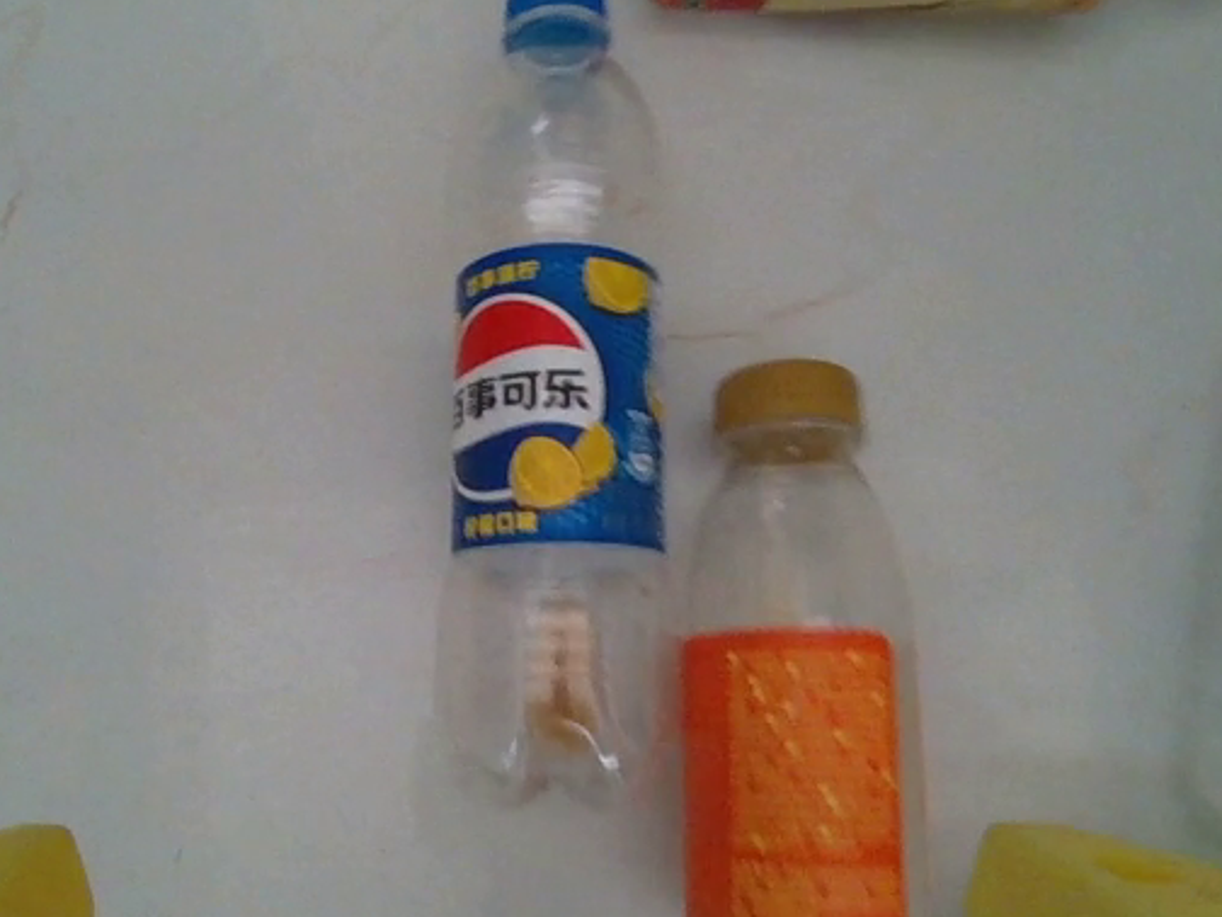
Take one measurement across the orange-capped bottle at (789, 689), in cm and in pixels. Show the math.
Actual size: about 5.4 cm
Edge pixels: (683, 691), (914, 687)
Size in pixels = sqrt((914 - 683)^2 + (691 - 687)^2) = 231 px
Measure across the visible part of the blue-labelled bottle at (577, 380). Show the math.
Actual size: about 5.2 cm
Edge pixels: (454, 376), (655, 383)
Size in pixels = sqrt((655 - 454)^2 + (383 - 376)^2) = 201 px
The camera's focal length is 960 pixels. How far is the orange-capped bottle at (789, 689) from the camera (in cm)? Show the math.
Distance from the camera = focal length * actual size / size in pixels = 960 * 5.4 / 231 = 22.4 cm
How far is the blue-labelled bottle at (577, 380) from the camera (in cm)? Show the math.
Distance from the camera = focal length * actual size / size in pixels = 960 * 5.2 / 201 = 24.8 cm
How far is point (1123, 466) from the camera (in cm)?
28.0
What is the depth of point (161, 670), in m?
0.284
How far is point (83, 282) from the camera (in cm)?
30.6
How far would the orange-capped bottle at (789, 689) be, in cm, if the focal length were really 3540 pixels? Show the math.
Distance from the camera = focal length * actual size / size in pixels = 3540 * 5.4 / 231 = 82.8 cm
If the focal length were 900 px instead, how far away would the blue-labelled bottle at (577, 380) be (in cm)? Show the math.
Distance from the camera = focal length * actual size / size in pixels = 900 * 5.2 / 201 = 23.3 cm
